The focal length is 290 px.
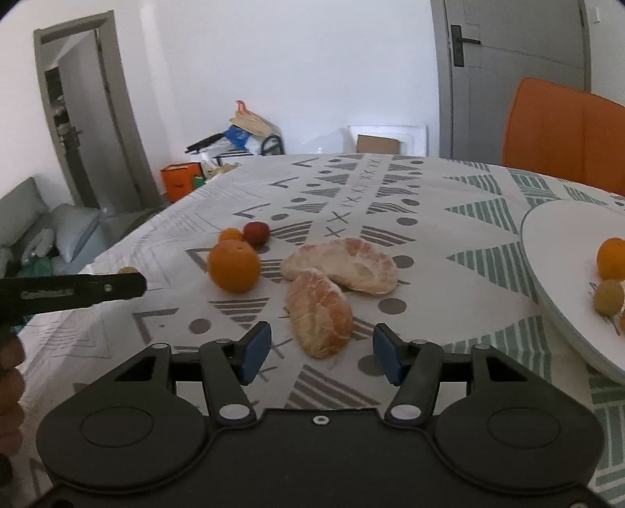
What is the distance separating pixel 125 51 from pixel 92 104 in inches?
24.01

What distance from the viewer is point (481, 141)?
1302 millimetres

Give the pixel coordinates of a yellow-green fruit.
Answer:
(608, 296)

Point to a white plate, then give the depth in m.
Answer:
(554, 242), 0.178 m

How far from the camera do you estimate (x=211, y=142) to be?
1820mm

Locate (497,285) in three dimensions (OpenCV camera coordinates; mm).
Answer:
(127, 19, 183)

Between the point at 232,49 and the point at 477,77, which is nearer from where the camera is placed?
the point at 477,77

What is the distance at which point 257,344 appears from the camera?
0.106 metres

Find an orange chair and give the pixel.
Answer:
[563,132]

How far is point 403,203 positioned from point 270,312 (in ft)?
0.581

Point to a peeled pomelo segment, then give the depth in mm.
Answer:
(318, 312), 162 mm

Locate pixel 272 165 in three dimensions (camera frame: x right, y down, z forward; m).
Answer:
(-0.082, -0.159, 0.473)

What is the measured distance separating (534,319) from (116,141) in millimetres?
3040

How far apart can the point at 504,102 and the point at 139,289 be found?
1649 mm

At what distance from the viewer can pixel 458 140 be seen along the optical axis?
1.366m

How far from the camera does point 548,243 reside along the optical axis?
0.175 m

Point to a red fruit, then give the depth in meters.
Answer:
[256,233], 0.259 meters

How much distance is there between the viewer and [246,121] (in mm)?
1698

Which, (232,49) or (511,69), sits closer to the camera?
(511,69)

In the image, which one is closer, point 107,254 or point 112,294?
point 112,294

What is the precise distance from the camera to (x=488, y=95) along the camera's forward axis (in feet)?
3.749

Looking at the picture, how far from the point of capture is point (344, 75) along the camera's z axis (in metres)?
1.415
